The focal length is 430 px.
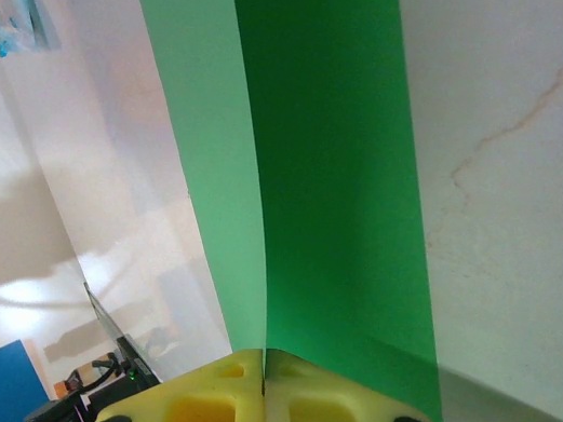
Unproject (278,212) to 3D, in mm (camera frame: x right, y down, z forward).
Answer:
(-1, 0, 114)

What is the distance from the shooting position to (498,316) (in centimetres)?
7.8

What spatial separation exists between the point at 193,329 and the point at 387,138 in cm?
20.1

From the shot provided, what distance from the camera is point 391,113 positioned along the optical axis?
7.9 cm

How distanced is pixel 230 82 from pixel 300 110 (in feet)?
0.099

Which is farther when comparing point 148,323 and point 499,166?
point 148,323

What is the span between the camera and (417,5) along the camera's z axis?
6.9 centimetres

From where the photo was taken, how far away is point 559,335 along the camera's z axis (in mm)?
70

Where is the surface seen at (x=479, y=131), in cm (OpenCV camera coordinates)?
(3.1, -1.3, 6.8)

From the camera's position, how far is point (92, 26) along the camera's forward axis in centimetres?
19.8

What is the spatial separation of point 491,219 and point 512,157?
0.038ft

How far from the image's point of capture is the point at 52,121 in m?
0.393

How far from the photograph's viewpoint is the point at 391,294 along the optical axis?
0.097 meters

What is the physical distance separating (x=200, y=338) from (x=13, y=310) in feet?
1.867

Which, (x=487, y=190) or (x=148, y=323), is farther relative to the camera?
(x=148, y=323)

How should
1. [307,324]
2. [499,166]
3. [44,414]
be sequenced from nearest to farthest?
1. [499,166]
2. [307,324]
3. [44,414]

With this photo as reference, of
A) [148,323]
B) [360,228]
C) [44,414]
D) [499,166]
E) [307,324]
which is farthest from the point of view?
[44,414]

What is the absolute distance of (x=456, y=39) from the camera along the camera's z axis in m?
0.066

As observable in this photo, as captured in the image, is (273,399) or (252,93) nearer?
(273,399)

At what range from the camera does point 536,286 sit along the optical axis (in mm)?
70

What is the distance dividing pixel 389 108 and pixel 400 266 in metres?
0.034

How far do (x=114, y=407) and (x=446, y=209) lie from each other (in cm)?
6.6

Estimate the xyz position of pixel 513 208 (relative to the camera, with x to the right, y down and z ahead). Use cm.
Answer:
(3.6, 0.0, 6.8)
